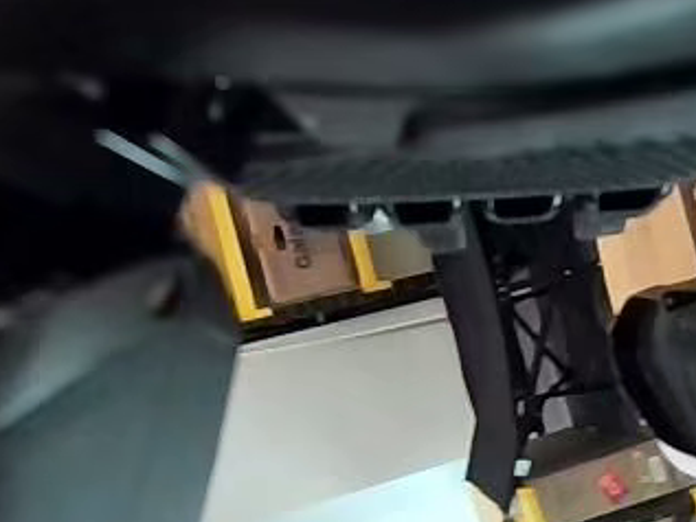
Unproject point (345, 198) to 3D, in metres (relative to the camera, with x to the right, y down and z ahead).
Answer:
(0.000, -0.007, 0.078)

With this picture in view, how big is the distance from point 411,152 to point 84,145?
25 millimetres

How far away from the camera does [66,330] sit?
0.157 ft

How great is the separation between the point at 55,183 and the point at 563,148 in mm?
39

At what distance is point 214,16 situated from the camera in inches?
1.74

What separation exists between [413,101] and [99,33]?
21 mm

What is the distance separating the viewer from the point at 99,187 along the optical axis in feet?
0.175

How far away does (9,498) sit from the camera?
48 mm

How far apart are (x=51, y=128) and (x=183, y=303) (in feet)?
0.054

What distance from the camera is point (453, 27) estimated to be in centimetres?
4.4

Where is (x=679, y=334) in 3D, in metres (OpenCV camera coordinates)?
(0.248, 0.055, 0.481)

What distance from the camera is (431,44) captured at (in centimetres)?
4.5

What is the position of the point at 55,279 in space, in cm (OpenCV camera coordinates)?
(-1.9, 0.2, 4.7)

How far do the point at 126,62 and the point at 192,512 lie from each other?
0.046m

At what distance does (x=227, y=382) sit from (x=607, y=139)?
0.140 ft

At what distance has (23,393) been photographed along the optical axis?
0.046m

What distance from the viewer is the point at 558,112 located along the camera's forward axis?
0.050 meters

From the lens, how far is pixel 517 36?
0.145 feet
